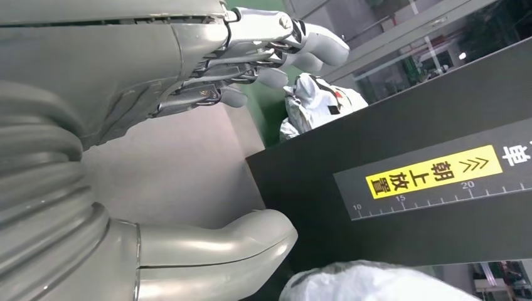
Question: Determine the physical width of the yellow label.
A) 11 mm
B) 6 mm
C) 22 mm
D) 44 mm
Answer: C) 22 mm

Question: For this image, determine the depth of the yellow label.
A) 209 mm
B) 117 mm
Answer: A) 209 mm

